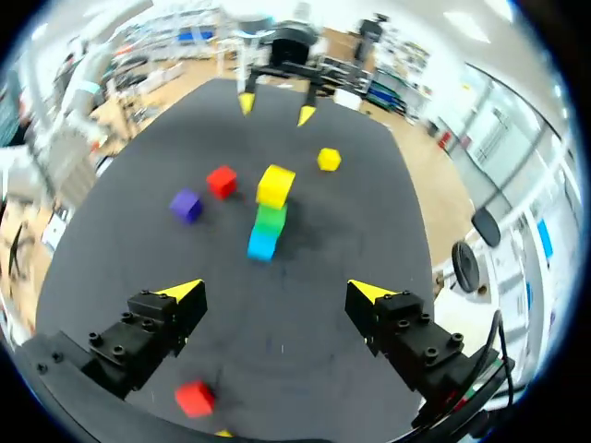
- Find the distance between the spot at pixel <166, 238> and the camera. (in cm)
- Approx. 23.0 cm.
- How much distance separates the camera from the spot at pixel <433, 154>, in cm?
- Approx. 265.8 cm.
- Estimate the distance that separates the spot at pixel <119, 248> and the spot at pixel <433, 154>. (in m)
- Approx. 4.045 m.
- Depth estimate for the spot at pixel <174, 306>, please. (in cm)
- Approx. 6.7 cm.
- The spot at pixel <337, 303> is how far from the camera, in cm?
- Approx. 23.4 cm.
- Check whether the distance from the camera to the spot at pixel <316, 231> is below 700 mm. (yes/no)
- Yes.
